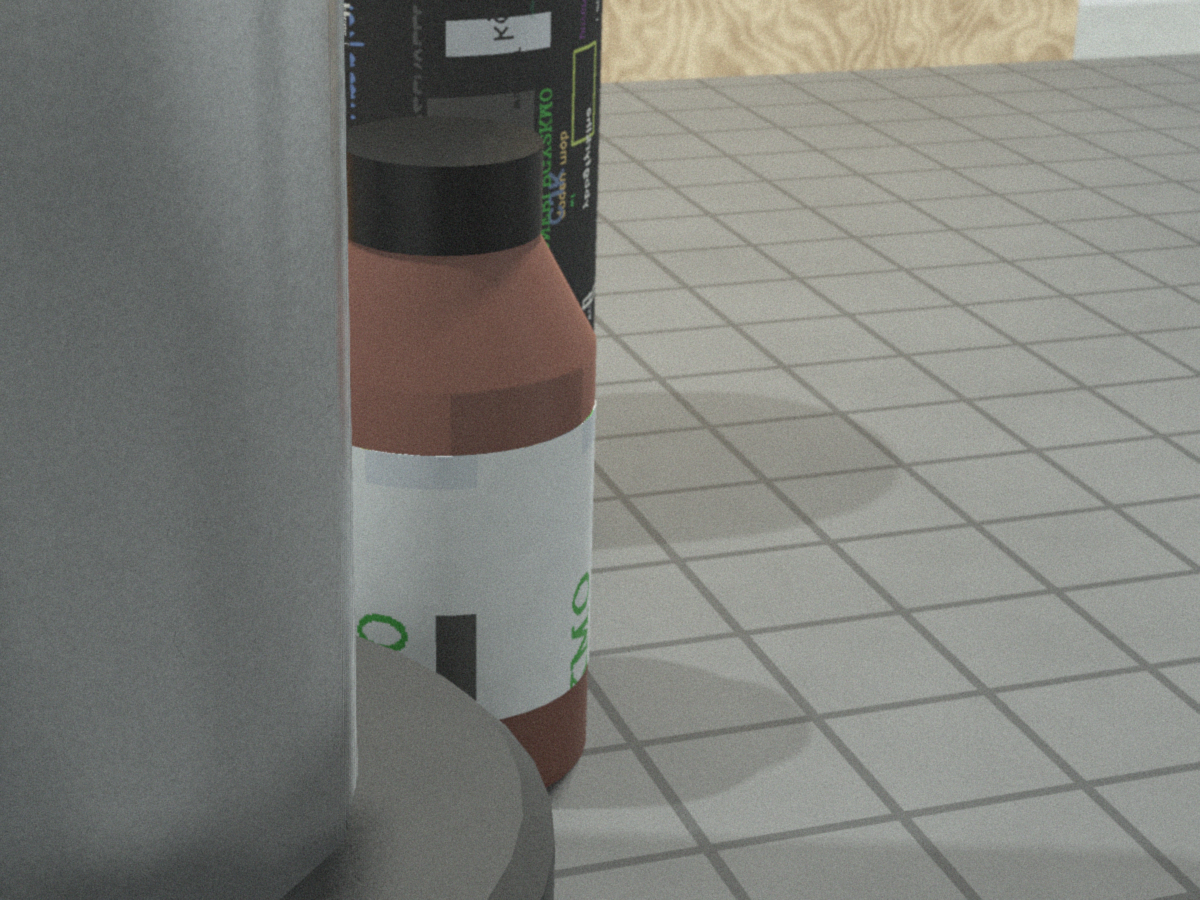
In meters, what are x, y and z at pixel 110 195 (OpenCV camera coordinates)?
(-0.046, -0.024, 0.205)

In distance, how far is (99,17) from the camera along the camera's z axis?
0.199 meters

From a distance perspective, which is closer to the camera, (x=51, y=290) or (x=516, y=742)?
(x=51, y=290)

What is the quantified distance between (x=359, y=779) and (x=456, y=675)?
0.052 metres

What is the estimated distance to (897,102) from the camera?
2.585ft

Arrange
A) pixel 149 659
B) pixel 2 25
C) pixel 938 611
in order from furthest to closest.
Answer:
pixel 938 611
pixel 149 659
pixel 2 25

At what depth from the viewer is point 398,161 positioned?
0.304m

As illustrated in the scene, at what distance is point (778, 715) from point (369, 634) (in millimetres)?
77

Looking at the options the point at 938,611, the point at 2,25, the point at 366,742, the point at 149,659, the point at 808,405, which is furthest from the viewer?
the point at 808,405

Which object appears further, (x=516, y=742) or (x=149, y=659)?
(x=516, y=742)

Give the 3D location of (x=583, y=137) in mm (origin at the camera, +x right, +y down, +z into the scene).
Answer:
(-3, -58, 403)

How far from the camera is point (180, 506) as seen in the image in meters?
0.221

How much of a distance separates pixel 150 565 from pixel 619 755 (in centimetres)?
14.1

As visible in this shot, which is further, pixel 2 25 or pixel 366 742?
pixel 366 742

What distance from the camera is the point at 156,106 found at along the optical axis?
205mm

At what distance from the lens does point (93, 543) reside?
0.712 feet

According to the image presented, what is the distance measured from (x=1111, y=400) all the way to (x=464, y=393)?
0.243 m

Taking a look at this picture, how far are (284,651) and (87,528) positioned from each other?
0.100ft

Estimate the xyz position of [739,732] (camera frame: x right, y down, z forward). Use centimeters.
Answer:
(2.3, 4.6, 35.6)

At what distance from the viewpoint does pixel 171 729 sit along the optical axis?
22.9 cm

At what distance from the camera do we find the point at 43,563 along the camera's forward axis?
21.7 cm

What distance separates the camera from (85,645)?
0.221 m

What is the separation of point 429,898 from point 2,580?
2.51 inches
